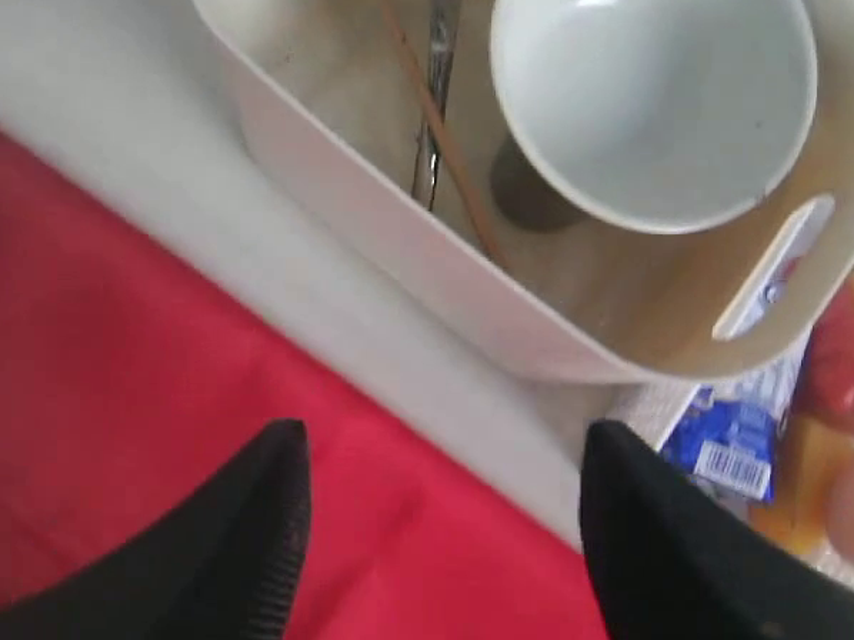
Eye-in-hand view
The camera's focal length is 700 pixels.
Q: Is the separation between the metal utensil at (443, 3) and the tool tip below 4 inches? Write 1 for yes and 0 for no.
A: 0
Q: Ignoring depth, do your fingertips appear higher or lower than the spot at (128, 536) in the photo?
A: higher
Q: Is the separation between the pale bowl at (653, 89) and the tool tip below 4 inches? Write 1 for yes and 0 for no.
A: 0
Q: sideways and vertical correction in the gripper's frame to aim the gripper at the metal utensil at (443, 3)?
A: right: 0.1 inches and up: 3.0 inches
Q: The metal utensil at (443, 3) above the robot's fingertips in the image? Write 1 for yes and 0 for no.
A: 1
